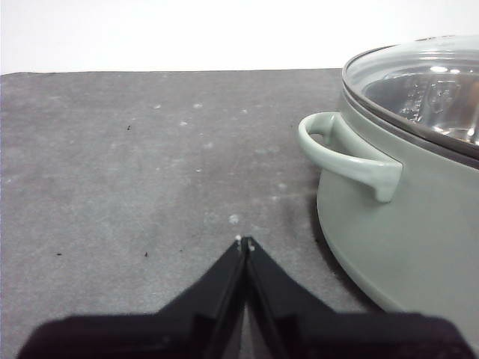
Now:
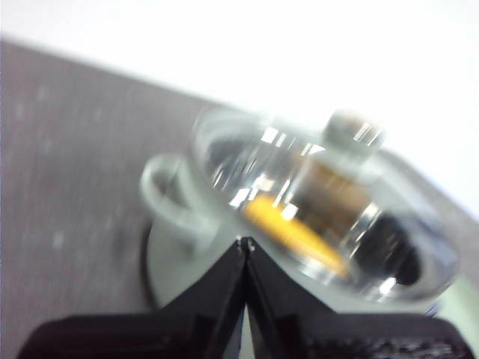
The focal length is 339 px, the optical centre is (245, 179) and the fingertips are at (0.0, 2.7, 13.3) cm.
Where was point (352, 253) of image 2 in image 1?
out of view
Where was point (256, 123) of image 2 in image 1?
[419, 52]
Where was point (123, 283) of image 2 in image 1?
[301, 249]
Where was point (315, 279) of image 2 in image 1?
out of view
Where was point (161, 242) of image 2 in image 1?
[333, 195]
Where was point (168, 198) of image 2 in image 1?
[331, 149]
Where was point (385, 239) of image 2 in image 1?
out of view
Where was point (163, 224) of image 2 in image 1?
[331, 173]
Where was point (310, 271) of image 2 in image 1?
out of view
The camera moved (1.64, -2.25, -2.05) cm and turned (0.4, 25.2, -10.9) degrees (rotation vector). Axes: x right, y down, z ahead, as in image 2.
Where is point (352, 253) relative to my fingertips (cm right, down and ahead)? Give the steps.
Match in image 1: out of view, so can't triangulate
Depth ≈ 36.8 cm
Right of the camera = (x - centre x) * depth / focal length = (352 - 245) * 36.8 / 339 = 11.6 cm
Down from the camera = (y - centre y) * depth / focal length = (253 - 179) * 36.8 / 339 = 8.0 cm
Offset = (right, down, depth) - fingertips = (11.6, 8.0, 36.8) - (0.0, 2.7, 13.3) = (11.6, 5.3, 23.5) cm
Between the fingers? no
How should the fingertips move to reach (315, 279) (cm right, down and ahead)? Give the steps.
Match in image 1: out of view, so can't triangulate
Depth ≈ 20.2 cm
Right of the camera = (x - centre x) * depth / focal length = (315 - 245) * 20.2 / 339 = 4.2 cm
Down from the camera = (y - centre y) * depth / focal length = (279 - 179) * 20.2 / 339 = 6.0 cm
Offset = (right, down, depth) - fingertips = (4.2, 6.0, 20.2) - (0.0, 2.7, 13.3) = (4.2, 3.3, 6.9) cm
Between the fingers? no
